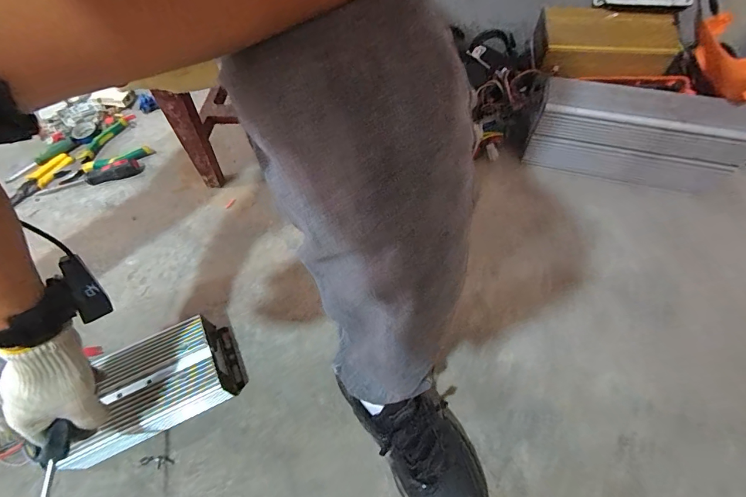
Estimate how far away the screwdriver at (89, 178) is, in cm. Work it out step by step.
Edge pixels: (37, 194), (145, 166)
True size parallel to the image plane ≈ 23.6 cm
Size in the image = √((145 − 37)² + (194 − 166)²) = 112 px
Focal length ≈ 380 px
Distance from the camera = focal length × true size / size in the image = 380 × 23.6 / 112 = 80.1 cm
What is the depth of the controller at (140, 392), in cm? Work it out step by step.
Edge pixels: (56, 463), (245, 369)
True size parallel to the image plane ≈ 30.2 cm
Size in the image = √((245 − 56)² + (463 − 369)²) = 211 px
Distance from the camera = focal length × true size / size in the image = 380 × 30.2 / 211 = 54.4 cm
